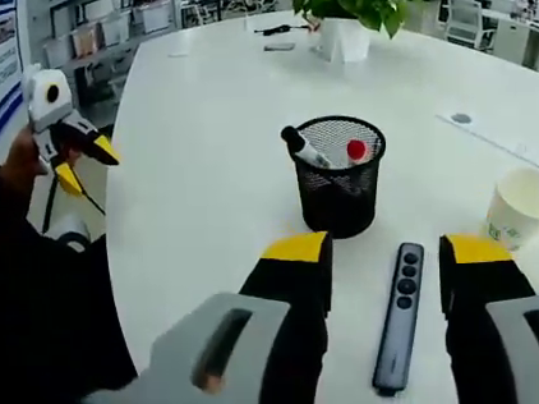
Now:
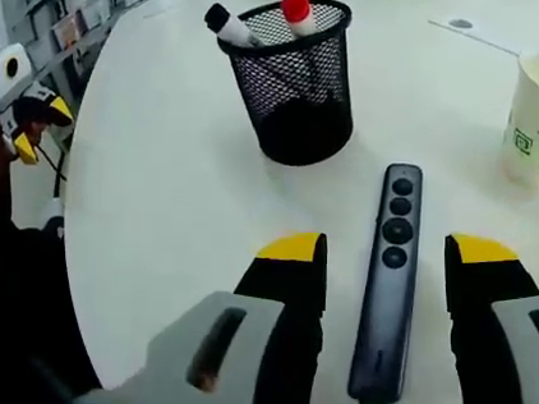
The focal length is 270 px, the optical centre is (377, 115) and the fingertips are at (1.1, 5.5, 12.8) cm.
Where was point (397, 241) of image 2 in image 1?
[406, 292]
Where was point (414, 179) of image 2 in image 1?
[418, 253]
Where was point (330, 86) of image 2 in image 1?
[365, 189]
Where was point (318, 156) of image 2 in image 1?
[349, 233]
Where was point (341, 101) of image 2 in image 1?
[370, 197]
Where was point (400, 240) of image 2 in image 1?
[408, 292]
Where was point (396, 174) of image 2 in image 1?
[406, 250]
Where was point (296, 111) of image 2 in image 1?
[332, 194]
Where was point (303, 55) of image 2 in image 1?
[352, 174]
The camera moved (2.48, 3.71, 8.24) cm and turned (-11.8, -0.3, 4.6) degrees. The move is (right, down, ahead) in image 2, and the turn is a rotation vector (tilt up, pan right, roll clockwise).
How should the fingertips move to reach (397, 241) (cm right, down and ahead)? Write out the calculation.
In image 1: (406, 292)
Lens distortion: too large to triangulate
Depth by eye ≈ 13.5 cm
Right of the camera ≈ 1.1 cm
Down from the camera ≈ 6.8 cm
From the fingertips = (right, down, depth) - fingertips = (1.1, 6.8, 13.5) - (1.1, 5.5, 12.8) = (0.0, 1.3, 0.7) cm
Is that point where the fingertips would close? maybe
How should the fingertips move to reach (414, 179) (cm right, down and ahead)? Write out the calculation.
In image 1: (418, 253)
Lens distortion: too large to triangulate
Depth by eye ≈ 16.6 cm
Right of the camera = (x - centre x) × depth / focal length = (414 - 377) × 16.6 / 270 = 2.3 cm
Down from the camera = (y - centre y) × depth / focal length = (179 - 115) × 16.6 / 270 = 3.9 cm
From the fingertips = (right, down, depth) - fingertips = (2.3, 3.9, 16.6) - (1.1, 5.5, 12.8) = (1.2, -1.6, 3.8) cm
Is that point where the fingertips would close? no
